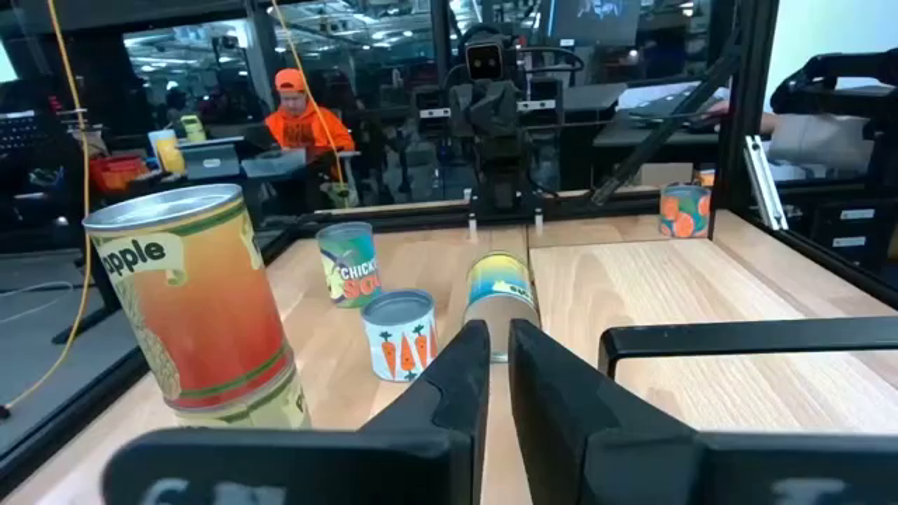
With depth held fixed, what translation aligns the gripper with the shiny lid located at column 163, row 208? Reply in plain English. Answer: To point right at the shiny lid located at column 163, row 208, I need to shift 14.6 centimetres left and 0.5 centimetres up.
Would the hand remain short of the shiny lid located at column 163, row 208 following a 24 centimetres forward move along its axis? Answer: No.
